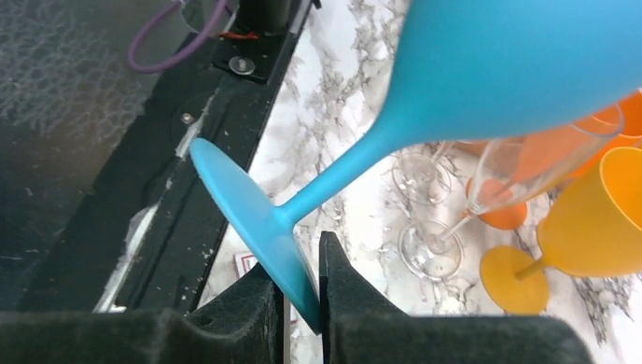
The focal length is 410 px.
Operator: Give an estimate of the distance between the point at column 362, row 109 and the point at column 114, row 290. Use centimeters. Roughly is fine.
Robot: 33
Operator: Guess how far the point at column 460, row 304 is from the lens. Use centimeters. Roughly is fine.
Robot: 38
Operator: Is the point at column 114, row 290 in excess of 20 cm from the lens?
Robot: yes
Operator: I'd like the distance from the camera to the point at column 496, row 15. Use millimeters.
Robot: 95
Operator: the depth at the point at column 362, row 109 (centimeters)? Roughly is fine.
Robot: 49
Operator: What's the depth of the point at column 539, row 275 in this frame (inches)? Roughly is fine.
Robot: 16
